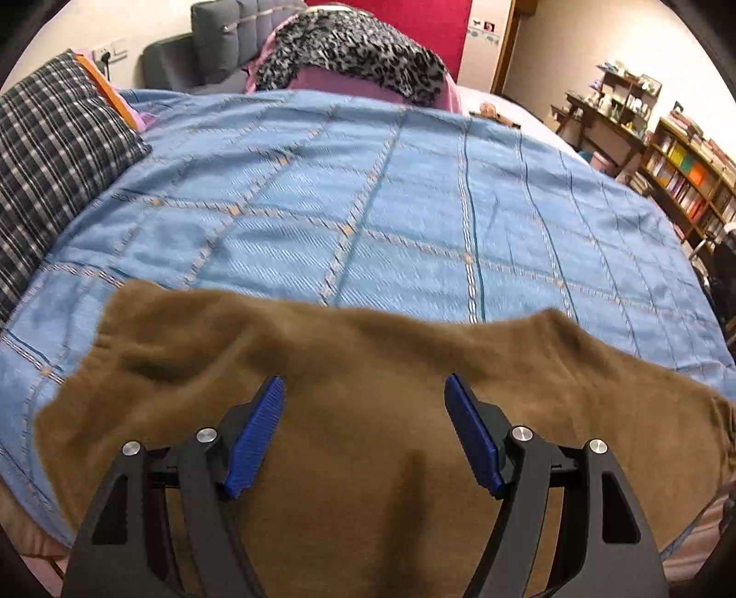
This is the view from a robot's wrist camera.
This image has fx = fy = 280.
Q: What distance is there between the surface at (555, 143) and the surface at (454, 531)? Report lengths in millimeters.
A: 1971 mm
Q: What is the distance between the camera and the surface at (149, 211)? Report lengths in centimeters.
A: 26.8 cm
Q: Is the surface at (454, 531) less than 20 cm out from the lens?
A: yes
